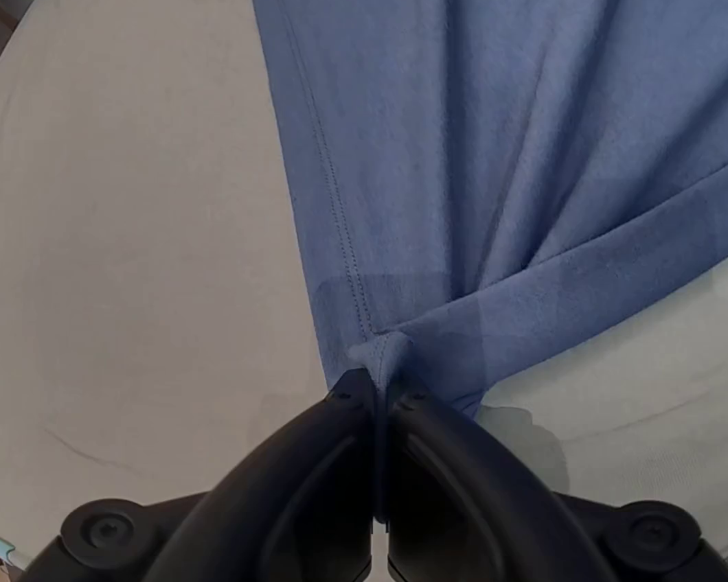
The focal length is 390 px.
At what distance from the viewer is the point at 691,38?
4.04 inches

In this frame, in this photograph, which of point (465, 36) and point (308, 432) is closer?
point (308, 432)

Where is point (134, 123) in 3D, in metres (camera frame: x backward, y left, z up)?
(-0.199, 0.144, 0.096)

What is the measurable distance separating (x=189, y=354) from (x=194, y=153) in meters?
0.097

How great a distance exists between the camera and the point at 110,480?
6.06 inches

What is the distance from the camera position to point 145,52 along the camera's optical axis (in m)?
0.219

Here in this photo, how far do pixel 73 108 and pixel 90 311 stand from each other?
19.3 cm

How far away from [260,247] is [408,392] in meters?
0.084

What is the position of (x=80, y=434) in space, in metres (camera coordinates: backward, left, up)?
(-0.165, 0.146, -0.083)

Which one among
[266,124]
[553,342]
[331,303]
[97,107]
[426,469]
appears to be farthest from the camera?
[97,107]

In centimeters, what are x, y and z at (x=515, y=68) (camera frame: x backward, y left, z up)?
(-12.9, -6.1, 8.6)

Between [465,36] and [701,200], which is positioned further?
[465,36]

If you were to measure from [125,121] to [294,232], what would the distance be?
161 mm

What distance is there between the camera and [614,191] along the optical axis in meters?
0.108

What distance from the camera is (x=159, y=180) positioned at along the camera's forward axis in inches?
7.03

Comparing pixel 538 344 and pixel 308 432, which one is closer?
pixel 308 432

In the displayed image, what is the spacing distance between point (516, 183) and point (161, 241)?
155mm

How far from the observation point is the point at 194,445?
0.143m

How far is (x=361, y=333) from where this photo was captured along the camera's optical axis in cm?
12.9

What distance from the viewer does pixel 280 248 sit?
5.80 inches

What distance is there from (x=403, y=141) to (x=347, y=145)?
0.075 feet

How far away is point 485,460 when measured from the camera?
0.072m

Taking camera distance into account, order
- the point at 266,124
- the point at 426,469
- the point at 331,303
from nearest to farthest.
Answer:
the point at 426,469 < the point at 331,303 < the point at 266,124
